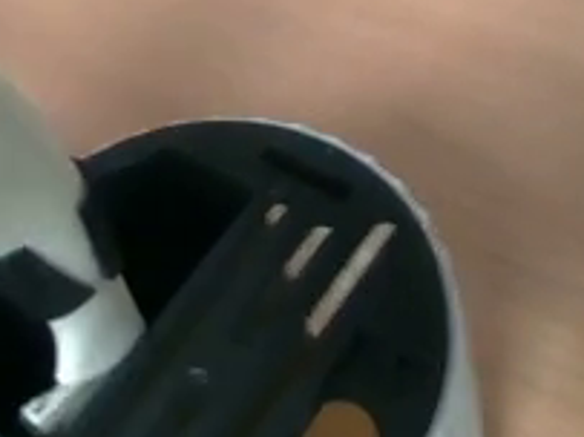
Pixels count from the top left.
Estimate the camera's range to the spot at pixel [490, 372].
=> 45.4 centimetres
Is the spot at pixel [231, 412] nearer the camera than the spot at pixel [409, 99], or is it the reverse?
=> the spot at pixel [231, 412]
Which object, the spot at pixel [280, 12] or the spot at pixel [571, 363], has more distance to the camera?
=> the spot at pixel [280, 12]
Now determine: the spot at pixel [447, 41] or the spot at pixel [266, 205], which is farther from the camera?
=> the spot at pixel [447, 41]
